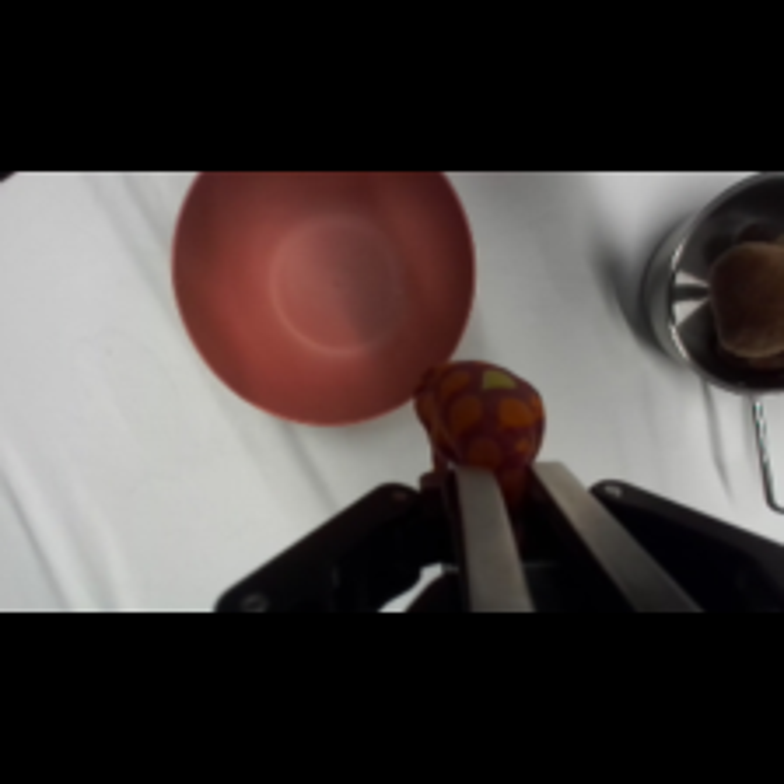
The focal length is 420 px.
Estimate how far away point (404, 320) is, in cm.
29.6
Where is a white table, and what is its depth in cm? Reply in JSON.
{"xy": [106, 474], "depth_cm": 33.0}
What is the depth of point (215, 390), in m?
0.32
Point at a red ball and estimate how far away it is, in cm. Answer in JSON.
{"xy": [481, 414], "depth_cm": 12.5}
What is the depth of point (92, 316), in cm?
30.6
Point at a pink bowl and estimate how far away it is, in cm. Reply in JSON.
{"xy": [323, 288], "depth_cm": 29.9}
